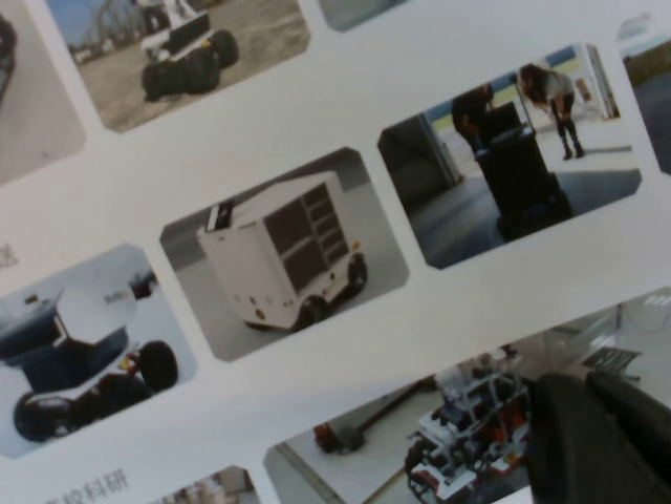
### Would you say the surface at [329, 179] lies more than 7 centimeters from where the camera is?
1: No 2: Yes
2

### What distance is the surface at [136, 306] from the camera at?
1: 23.6 centimeters 2: 12.2 centimeters
2

### Depth reading at the surface at [368, 244]?
1: 1.5 centimeters 2: 12.1 centimeters 3: 6.0 centimeters 4: 3.0 centimeters
2

### What's the range from the camera to the surface at [461, 36]?
1: 6.9 centimeters 2: 4.1 centimeters 3: 11.4 centimeters
3

### does the surface at [93, 282] exceed 5 centimeters in distance from the camera
1: Yes 2: No
1

